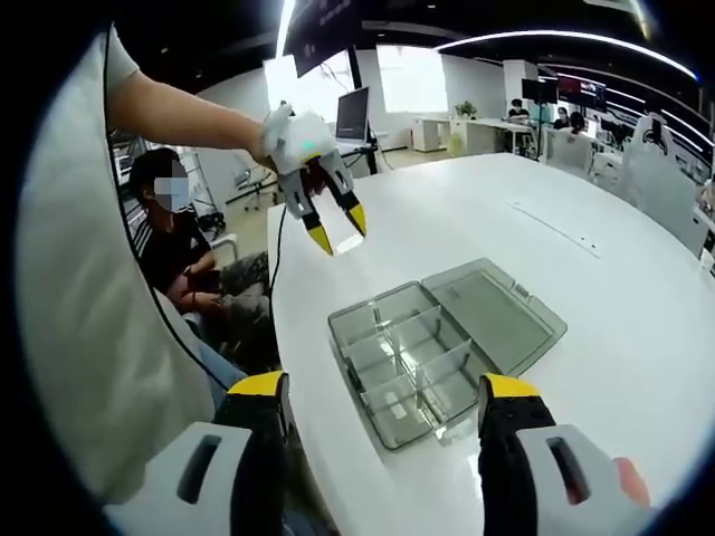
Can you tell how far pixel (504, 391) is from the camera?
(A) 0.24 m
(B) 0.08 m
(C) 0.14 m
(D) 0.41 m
B
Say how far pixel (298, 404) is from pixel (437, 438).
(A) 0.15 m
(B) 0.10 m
A
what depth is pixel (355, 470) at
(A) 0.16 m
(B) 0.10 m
A
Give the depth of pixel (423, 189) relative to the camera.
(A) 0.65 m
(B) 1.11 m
A
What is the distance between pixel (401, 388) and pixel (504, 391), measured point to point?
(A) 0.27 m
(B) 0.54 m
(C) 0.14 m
C
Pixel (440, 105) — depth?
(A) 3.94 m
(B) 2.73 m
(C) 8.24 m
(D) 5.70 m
A
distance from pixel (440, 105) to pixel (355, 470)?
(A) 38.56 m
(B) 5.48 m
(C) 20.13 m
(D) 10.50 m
B
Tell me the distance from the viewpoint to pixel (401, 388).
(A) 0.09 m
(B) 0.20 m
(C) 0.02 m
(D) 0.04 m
B
